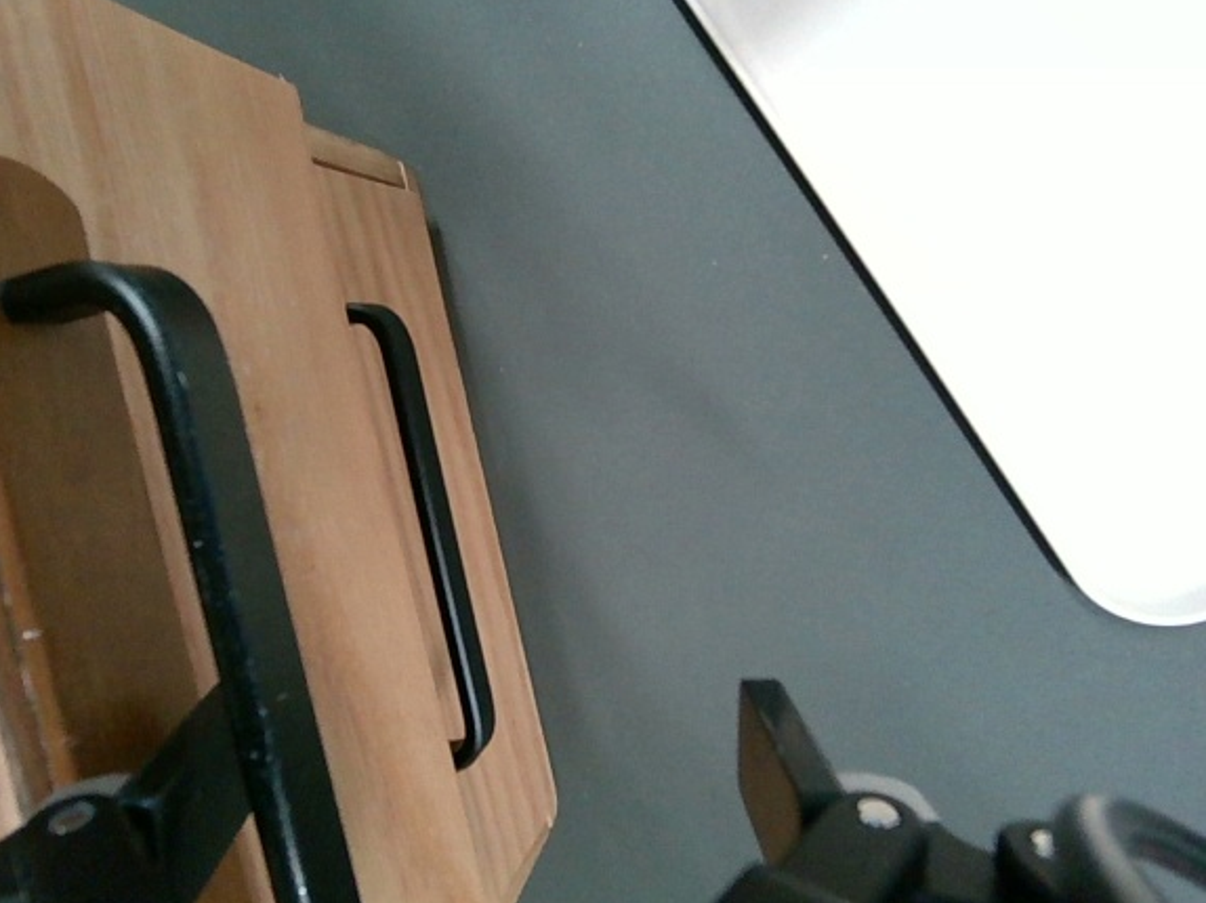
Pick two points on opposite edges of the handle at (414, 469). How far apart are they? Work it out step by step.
Actual size ≈ 15.8 cm
Edges: (375, 306), (481, 749)
Size in the image = √((481 - 375)² + (749 - 306)²) = 456 px
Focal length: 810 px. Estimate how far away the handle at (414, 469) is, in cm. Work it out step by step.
Depth = focal length · actual size / size in the image = 810 · 15.8 / 456 = 28.1 cm
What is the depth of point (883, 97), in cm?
33.2
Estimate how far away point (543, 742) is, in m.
0.42
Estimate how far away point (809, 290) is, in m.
0.35
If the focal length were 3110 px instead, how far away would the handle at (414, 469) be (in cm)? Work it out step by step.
Depth = focal length · actual size / size in the image = 3110 · 15.8 / 456 = 107.8 cm
